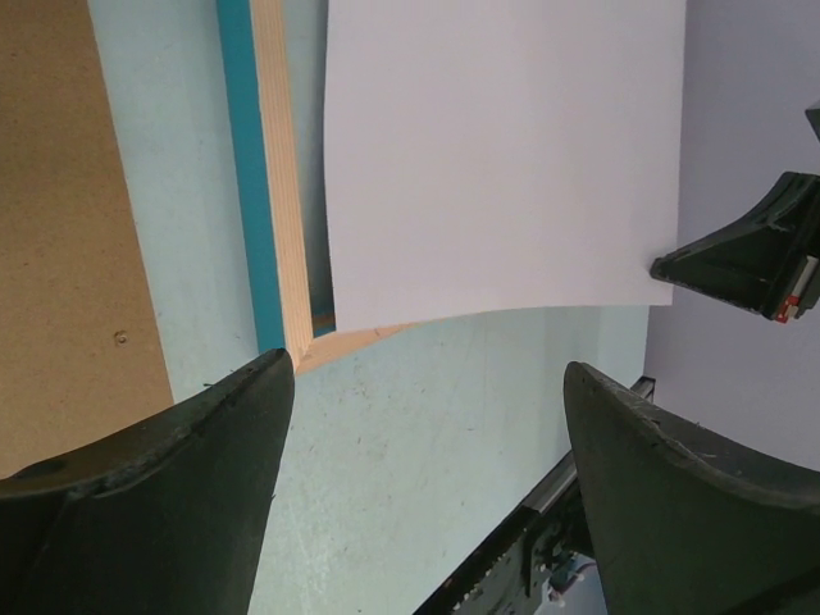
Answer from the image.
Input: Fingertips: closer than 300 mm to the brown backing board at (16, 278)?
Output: yes
